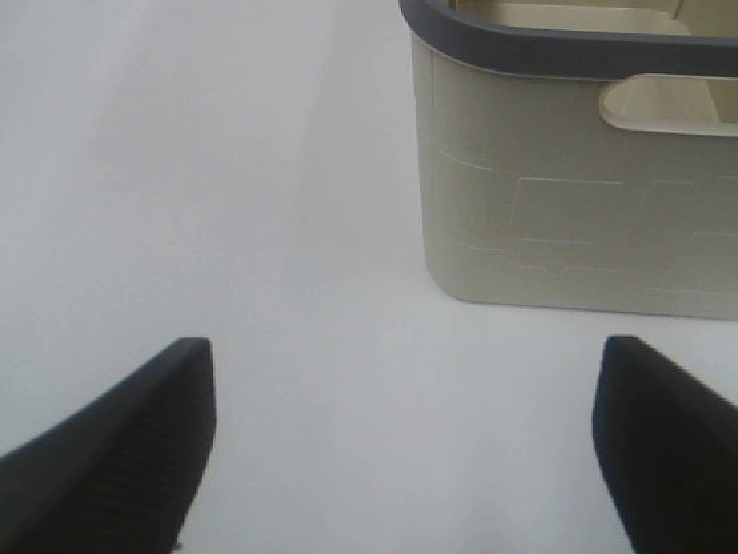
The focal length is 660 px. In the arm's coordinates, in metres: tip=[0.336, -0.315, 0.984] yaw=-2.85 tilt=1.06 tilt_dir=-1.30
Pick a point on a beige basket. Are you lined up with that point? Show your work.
Beige basket: at (605, 209)
Spot straight below the gripper: below the picture
Gap right in the picture ≈ 0.103 m
Gap up in the picture ≈ 0.149 m
Picture right, in the arm's axes = (cos(yaw), sin(yaw)) = (cos(-2.85), sin(-2.85)) = (-0.958, -0.287)
Picture up, in the arm's axes = (-sin(yaw), cos(yaw)) = (0.287, -0.958)
Move = gap right · picture right + gap up · picture up = 0.103 · (-0.958, -0.287) + 0.149 · (0.287, -0.958) = (-0.056, -0.172) m
New position = tip + move = (0.336, -0.315) + (-0.056, -0.172) = (0.280, -0.487) m
Distance to move = √((-0.056)² + (-0.172)²) = 0.181 m
Lined up (within 0.02 m)? 0.181 ≥ 0.02, so no
